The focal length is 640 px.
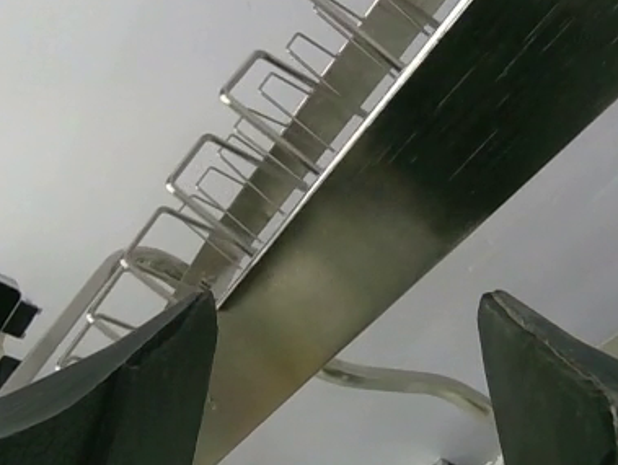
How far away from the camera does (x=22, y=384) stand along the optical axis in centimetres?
33.0

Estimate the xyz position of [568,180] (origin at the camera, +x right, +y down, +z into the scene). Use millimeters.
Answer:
(222, -45, 532)

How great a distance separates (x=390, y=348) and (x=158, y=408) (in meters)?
0.571

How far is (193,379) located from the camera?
12.7cm

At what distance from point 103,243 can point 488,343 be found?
586mm

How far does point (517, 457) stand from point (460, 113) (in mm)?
82

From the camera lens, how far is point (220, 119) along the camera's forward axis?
1.881 ft

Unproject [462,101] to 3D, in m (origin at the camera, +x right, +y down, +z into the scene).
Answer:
(0.038, -0.032, 0.155)

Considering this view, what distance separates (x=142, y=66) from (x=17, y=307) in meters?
0.242

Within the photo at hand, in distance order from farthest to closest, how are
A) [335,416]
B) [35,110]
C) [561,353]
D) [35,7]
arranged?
[335,416], [35,110], [35,7], [561,353]

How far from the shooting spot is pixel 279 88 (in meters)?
0.541

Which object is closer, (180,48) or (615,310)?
(180,48)

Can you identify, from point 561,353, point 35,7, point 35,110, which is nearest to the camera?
point 561,353

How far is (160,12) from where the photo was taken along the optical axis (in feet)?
1.751

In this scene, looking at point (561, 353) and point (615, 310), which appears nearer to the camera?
point (561, 353)

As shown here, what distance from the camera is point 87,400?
0.279ft

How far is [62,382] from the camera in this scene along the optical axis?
93 millimetres

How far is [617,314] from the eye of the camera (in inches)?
23.04

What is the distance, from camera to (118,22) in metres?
0.546

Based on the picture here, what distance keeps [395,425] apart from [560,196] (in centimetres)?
32.8

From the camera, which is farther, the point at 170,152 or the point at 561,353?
the point at 170,152

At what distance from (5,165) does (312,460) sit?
1.552 feet

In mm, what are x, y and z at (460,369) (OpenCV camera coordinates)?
(157, 142, 655)
